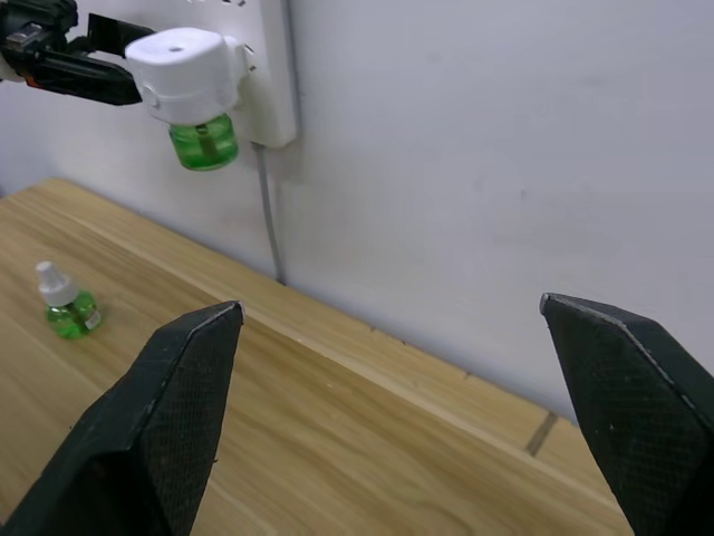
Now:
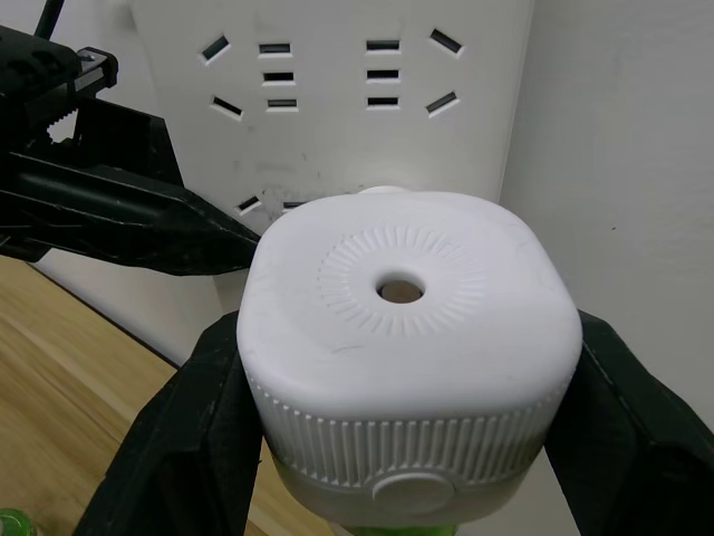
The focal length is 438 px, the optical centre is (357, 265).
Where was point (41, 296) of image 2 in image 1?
[83, 197]
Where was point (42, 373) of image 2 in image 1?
[88, 238]
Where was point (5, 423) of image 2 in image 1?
[67, 263]
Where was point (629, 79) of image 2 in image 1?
out of view
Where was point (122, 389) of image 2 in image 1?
[143, 243]
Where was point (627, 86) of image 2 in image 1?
out of view
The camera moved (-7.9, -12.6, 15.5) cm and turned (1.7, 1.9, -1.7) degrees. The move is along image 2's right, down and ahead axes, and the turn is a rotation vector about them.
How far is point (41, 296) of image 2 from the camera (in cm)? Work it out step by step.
In image 1: (83, 197)
Lens distortion: small
Corrected for the turn = (83, 197) rotated by (-1.7, -1.9, 1.7) degrees = (66, 200)
Shift in y = 200 - 296 = -96 px
Pixels from centre = 200 - 265 = -65 px
Depth = (focal length * move down - pixels from centre * move ahead) / shift = (438 * (-12.6) - (-65) * 15.5) / (-96) = (-5518.8 - (-1007.5)) / (-96) = -4511.3 / (-96) = 47.0 cm
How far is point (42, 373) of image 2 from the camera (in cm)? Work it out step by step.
In image 1: (88, 238)
Lens distortion: small
Corrected for the turn = (88, 238) rotated by (-1.7, -1.9, 1.7) degrees = (69, 242)
Shift in y = 242 - 373 = -131 px
Pixels from centre = 242 - 265 = -23 px
Depth = (focal length * move down - pixels from centre * move ahead) / shift = (438 * (-12.6) - (-23) * 15.5) / (-131) = (-5518.8 - (-356.5)) / (-131) = -5162.3 / (-131) = 39.4 cm
